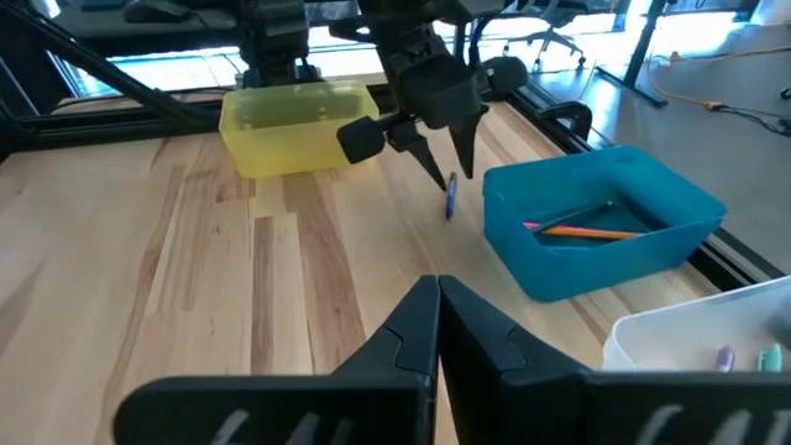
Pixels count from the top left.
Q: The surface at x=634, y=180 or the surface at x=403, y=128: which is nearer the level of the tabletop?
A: the surface at x=634, y=180
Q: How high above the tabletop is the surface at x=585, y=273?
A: approx. 3.0 cm
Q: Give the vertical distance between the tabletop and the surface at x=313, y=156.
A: approx. 2.1 cm
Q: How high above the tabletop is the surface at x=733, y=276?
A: approx. 2.0 cm
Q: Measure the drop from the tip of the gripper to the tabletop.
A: approx. 18.9 cm
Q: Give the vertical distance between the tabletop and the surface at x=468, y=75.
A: approx. 15.6 cm
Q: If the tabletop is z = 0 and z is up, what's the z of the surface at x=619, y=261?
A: approx. 3.8 cm
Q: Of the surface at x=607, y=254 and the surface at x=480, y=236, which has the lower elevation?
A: the surface at x=480, y=236
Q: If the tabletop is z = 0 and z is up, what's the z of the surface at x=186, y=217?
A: approx. 0.0 cm
